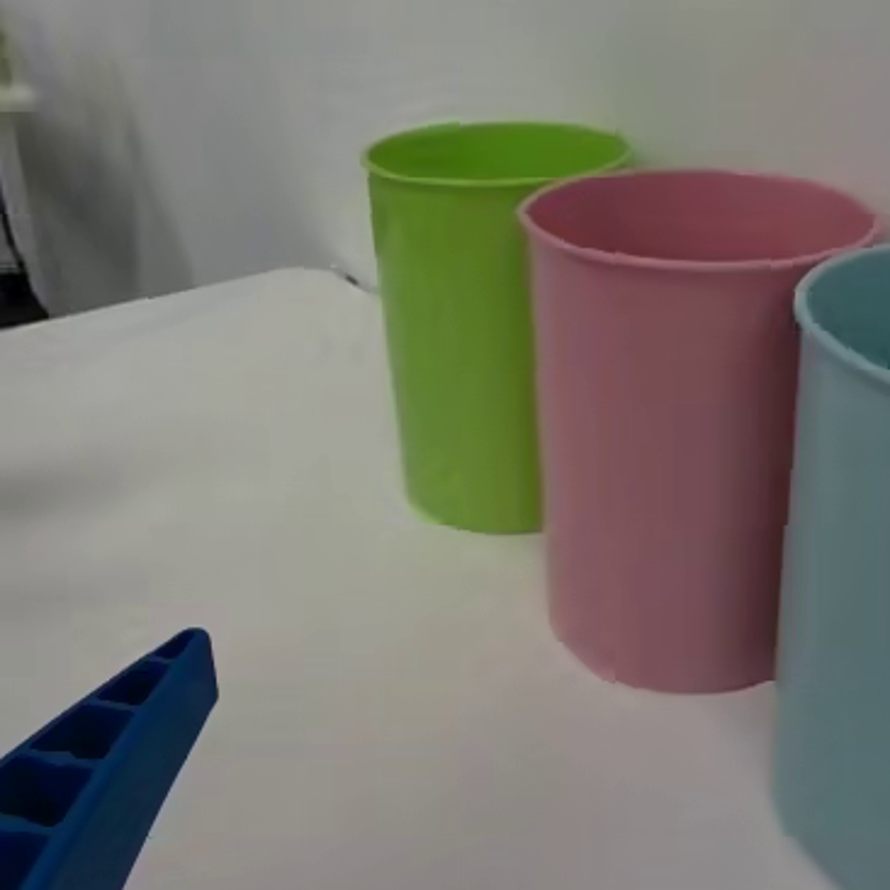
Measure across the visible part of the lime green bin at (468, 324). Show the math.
Physical size ≈ 26.9 cm
Opposite edges: (498, 122), (498, 533)
Apparent size = 533 - 122 = 411 px
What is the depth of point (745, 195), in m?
0.51
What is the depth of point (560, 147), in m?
0.63
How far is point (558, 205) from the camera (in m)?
0.48
